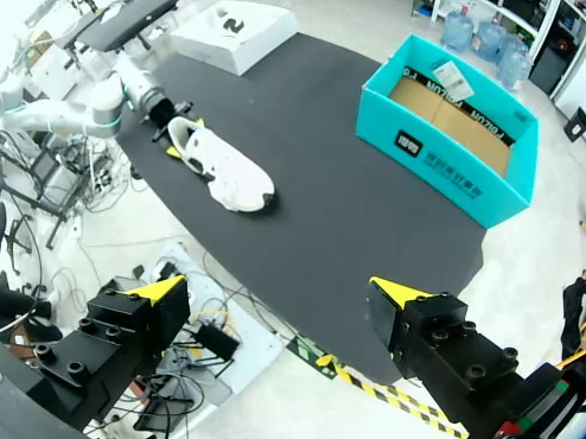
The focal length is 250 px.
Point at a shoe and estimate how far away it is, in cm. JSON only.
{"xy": [242, 186], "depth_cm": 48.3}
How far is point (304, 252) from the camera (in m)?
0.482
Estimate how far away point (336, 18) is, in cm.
205.0
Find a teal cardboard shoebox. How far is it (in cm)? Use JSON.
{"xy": [434, 114], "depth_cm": 55.1}
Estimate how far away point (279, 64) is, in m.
0.703
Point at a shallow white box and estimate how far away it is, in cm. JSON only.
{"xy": [234, 32], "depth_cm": 77.7}
